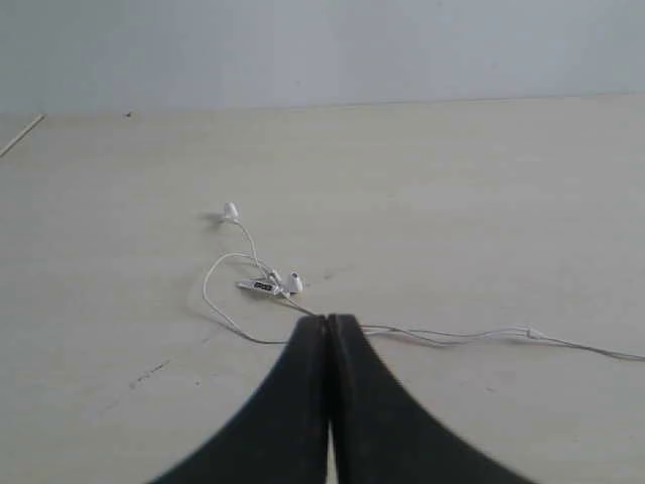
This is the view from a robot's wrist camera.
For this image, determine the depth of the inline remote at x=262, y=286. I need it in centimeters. 39.0 centimeters.
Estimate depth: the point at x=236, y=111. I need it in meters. 0.676 meters.
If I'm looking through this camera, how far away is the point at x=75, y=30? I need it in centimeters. That's 61.9 centimeters.
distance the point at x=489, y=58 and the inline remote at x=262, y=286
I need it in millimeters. Approximately 445 millimeters.
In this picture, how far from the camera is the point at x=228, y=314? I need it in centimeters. The camera is 37.1 centimeters from the point at x=228, y=314.
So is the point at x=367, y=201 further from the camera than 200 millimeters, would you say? yes
